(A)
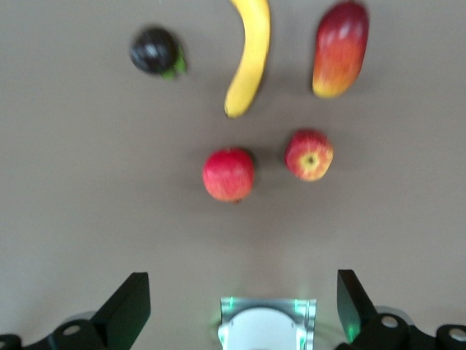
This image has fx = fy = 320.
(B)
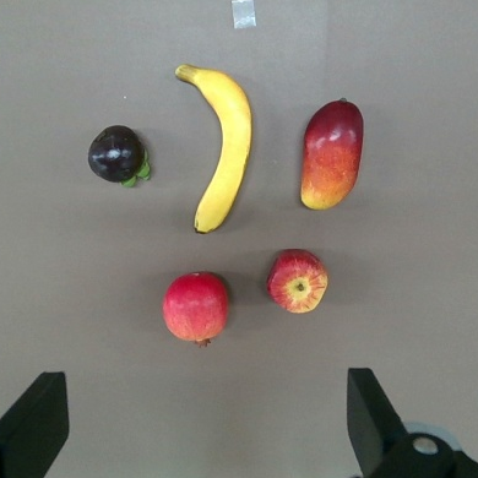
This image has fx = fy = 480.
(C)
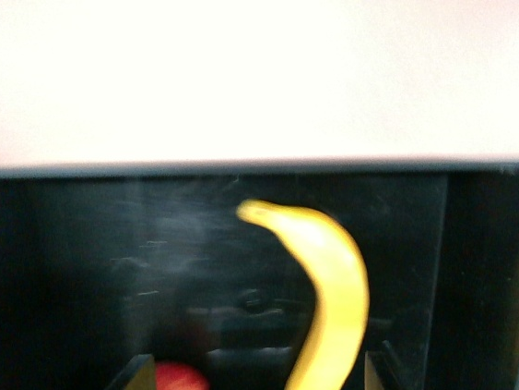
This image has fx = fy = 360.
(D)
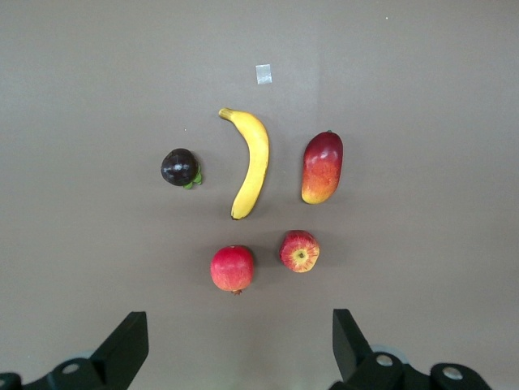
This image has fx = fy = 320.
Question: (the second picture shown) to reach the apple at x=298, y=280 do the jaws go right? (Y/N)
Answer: Y

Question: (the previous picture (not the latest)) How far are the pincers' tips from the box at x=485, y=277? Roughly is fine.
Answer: Something like 17 cm.

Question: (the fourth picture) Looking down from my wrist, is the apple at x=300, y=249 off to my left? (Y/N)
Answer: N

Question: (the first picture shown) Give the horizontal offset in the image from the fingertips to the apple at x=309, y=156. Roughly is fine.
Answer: Probably 7 cm to the right.

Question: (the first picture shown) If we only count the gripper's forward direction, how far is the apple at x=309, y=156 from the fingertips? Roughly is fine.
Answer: That'd be 28 cm.

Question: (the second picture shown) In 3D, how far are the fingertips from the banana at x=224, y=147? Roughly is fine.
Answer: Estimated at 39 cm.

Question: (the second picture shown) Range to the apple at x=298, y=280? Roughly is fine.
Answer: Somewhere near 53 cm.

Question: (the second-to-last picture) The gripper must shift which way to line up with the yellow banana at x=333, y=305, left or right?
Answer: It's right for the yellow banana at x=333, y=305.

